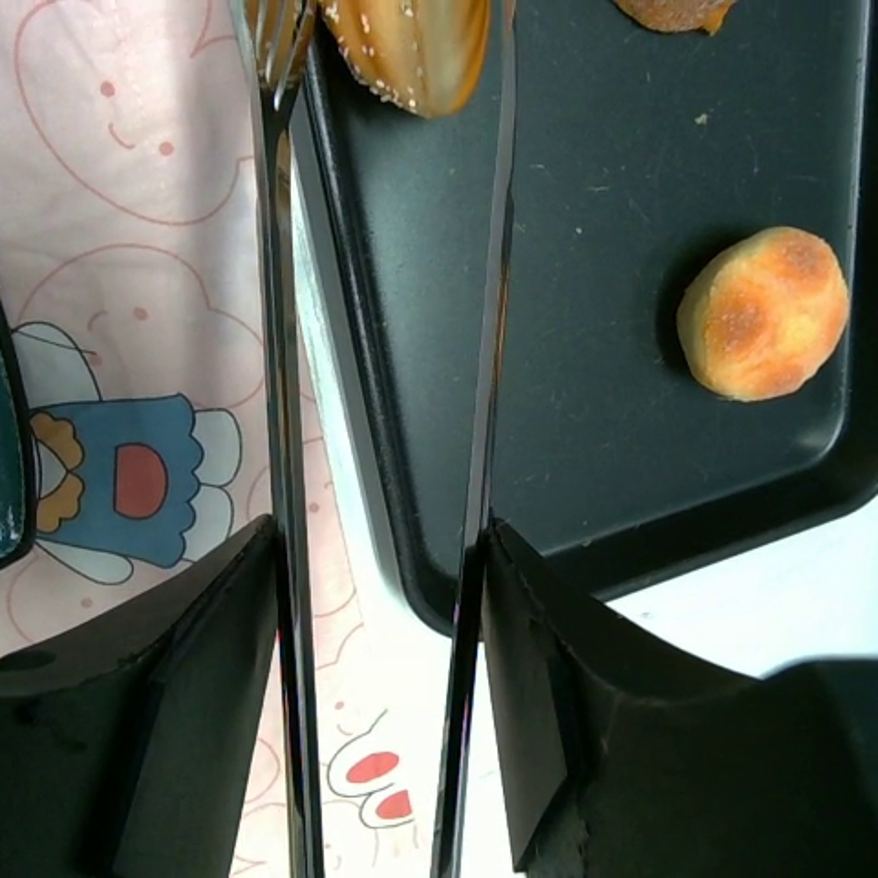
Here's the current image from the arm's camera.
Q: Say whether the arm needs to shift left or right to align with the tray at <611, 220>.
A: right
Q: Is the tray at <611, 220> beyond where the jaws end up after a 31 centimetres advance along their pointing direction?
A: no
